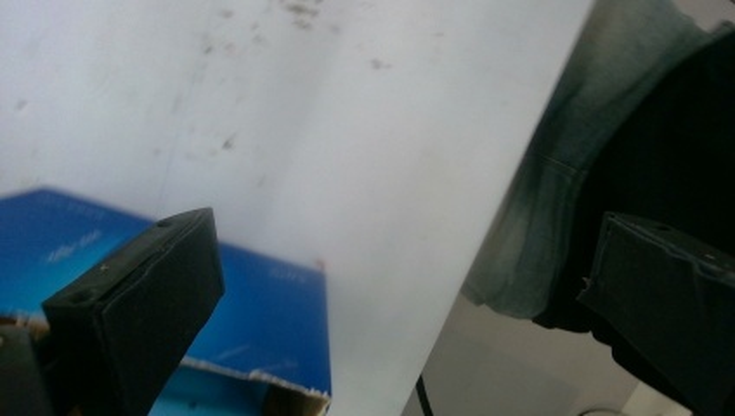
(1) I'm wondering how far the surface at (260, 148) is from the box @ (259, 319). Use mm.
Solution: 150 millimeters
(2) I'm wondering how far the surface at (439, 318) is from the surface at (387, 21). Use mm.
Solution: 288 millimeters
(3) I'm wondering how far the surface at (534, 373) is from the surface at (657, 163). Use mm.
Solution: 1093 millimeters
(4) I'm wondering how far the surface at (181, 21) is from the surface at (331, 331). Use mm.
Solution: 304 millimeters
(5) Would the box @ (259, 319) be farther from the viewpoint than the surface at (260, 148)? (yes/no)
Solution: no
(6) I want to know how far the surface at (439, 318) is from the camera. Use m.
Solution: 0.393 meters
